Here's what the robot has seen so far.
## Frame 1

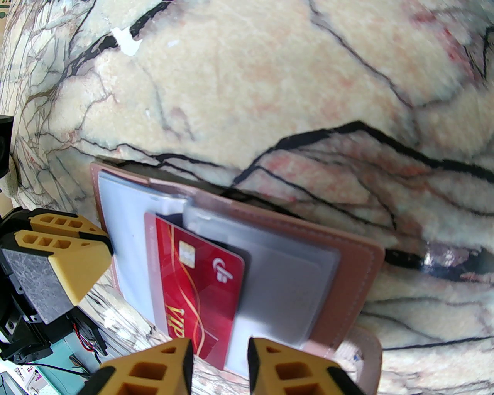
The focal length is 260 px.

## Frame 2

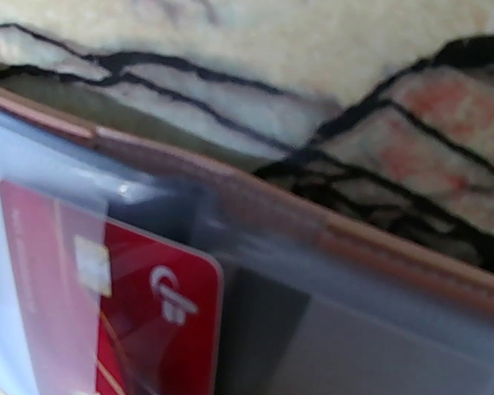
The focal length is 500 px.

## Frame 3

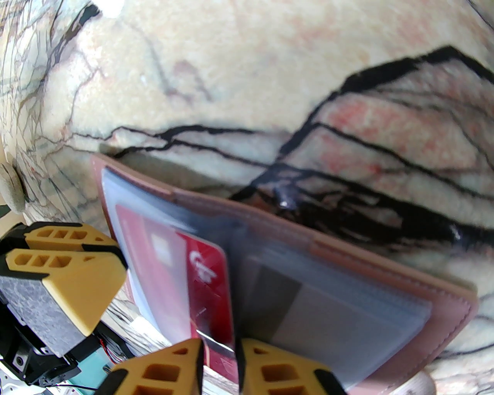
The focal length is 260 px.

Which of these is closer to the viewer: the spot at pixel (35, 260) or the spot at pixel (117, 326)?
the spot at pixel (35, 260)
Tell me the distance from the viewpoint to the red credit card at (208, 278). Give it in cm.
about 8.0 centimetres
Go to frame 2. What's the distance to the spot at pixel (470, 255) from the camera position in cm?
about 7.5 centimetres
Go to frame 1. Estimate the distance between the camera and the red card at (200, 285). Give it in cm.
about 10.9 centimetres
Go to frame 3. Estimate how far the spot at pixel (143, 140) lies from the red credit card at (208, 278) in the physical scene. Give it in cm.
about 5.4 centimetres
